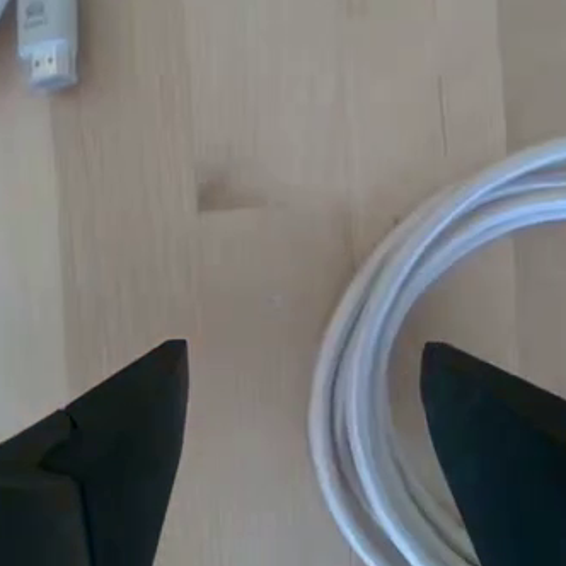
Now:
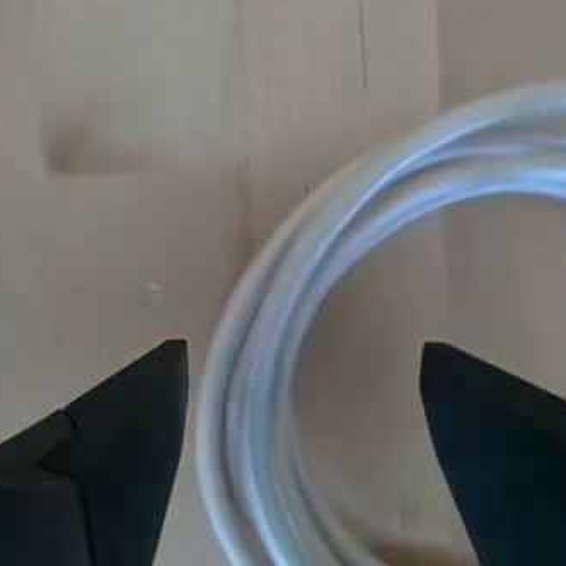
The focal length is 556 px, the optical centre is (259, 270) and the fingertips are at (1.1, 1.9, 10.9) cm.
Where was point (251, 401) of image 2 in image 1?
[356, 390]
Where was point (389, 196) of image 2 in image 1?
[463, 224]
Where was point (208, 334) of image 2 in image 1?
[319, 337]
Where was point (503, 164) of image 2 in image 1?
[560, 196]
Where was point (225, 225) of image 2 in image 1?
[333, 251]
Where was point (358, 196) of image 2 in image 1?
[436, 225]
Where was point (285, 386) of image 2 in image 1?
[381, 378]
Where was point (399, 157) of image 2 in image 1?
[469, 193]
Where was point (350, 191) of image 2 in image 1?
[430, 221]
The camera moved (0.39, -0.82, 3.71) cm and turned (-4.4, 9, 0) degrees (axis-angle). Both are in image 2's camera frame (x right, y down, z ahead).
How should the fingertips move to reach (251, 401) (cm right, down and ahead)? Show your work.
Same point in image 1: (356, 390)
Lens distortion: small
Without the rotation = (356, 390) rotated by (4.4, -9, 0) degrees = (267, 344)
Shift in y = 344 - 401 = -57 px
Pixels from centre = 344 - 270 = 74 px
Depth = (focal length × move down - pixels from centre × move ahead) / shift = (556 × (-0.82) - 74 × 3.71) / (-57) = (-455.92 - 274.54) / (-57) = -730.46 / (-57) = 12.8 cm
Right of the camera = (x - centre x) × depth / focal length = (251 - 259) × 12.8 / 556 = -0.2 cm
Down from the camera = (y - centre y) × depth / focal length = (401 - 270) × 12.8 / 556 = 3.0 cm
From the fingertips = (right, down, depth) - fingertips = (-0.2, 3.0, 12.8) - (1.1, 1.9, 10.9) = (-1.3, 1.1, 1.9) cm
Is that point where the fingertips would close? maybe
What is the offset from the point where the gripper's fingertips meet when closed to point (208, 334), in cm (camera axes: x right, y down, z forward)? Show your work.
Same point in image 1: (319, 337)
Lens distortion: small
Without the rotation = (319, 337) rotated by (4.4, -9, 0) degrees = (231, 294)
Shift in y = 294 - 334 = -40 px
Pixels from centre = 294 - 270 = 24 px
Depth = (focal length × move down - pixels from centre × move ahead) / shift = (556 × (-0.82) - 24 × 3.71) / (-40) = (-455.92 - 89.04) / (-40) = -544.96 / (-40) = 13.6 cm
Right of the camera = (x - centre x) × depth / focal length = (208 - 259) × 13.6 / 556 = -1.2 cm
Down from the camera = (y - centre y) × depth / focal length = (334 - 270) × 13.6 / 556 = 1.6 cm
From the fingertips = (right, down, depth) - fingertips = (-1.2, 1.6, 13.6) - (1.1, 1.9, 10.9) = (-2.3, -0.3, 2.7) cm
Is that point where the fingertips would close? no
